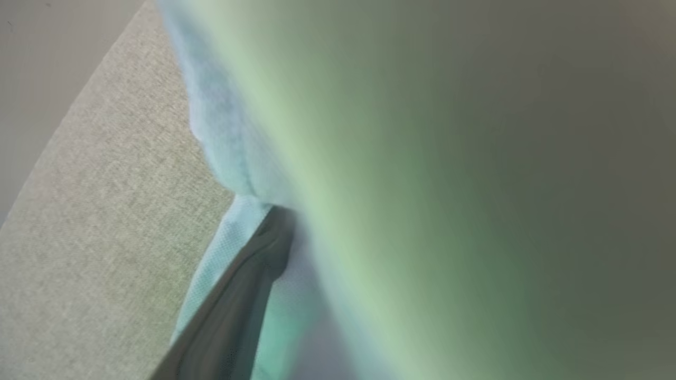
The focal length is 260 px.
The actual distance between the point at column 155, row 126 and the point at column 170, row 46 is close to 0.033 m.
In the real scene, the point at column 120, row 214 and the point at column 79, row 311 are separated by 0.044 m, point to point.
The camera depth at the point at column 115, row 304 is 0.096 m.
